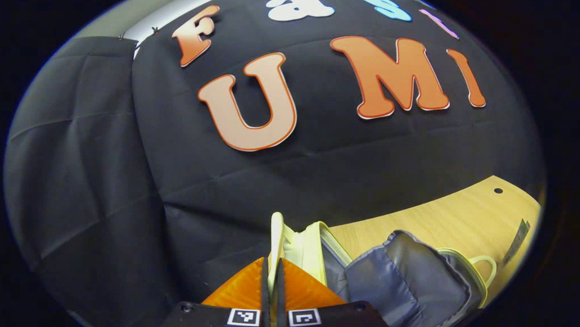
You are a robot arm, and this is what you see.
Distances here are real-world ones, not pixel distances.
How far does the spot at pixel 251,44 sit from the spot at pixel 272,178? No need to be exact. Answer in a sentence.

The vector from the spot at pixel 272,178 to the spot at pixel 251,44 has a length of 16cm.

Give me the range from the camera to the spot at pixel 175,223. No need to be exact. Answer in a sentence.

The distance between the lens and the spot at pixel 175,223 is 19cm.

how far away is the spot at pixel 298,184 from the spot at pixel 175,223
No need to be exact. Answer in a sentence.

A straight line from the spot at pixel 175,223 to the spot at pixel 298,184 would be 17cm long.

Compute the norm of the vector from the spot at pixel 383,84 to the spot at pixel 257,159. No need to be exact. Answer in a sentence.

The Euclidean distance from the spot at pixel 383,84 to the spot at pixel 257,159 measures 15cm.

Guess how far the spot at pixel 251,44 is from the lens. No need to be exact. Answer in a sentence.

Relative to the camera, the spot at pixel 251,44 sits at a depth of 14cm.

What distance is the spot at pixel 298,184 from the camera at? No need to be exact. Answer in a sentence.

From where the picture was taken, the spot at pixel 298,184 is about 18cm away.

